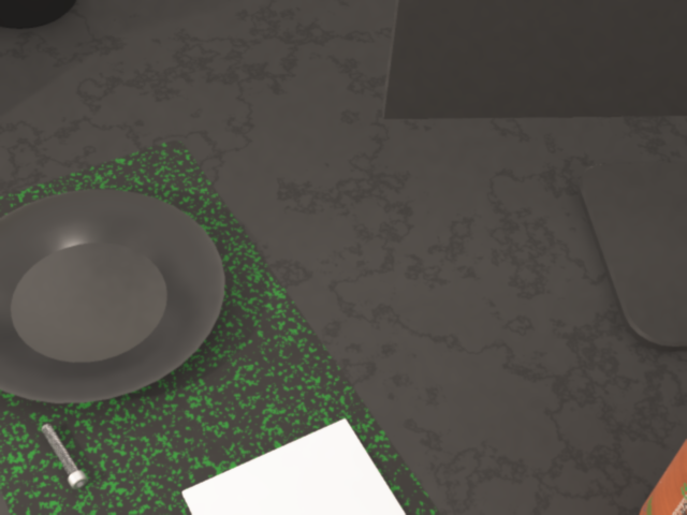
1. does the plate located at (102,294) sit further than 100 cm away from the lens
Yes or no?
no
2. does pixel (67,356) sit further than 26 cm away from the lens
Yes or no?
yes
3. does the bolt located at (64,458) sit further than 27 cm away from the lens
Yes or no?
yes
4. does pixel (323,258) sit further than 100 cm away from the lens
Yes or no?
no
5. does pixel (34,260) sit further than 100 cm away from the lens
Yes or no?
no
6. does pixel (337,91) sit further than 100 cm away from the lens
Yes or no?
no
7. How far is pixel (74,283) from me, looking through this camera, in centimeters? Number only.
62.9
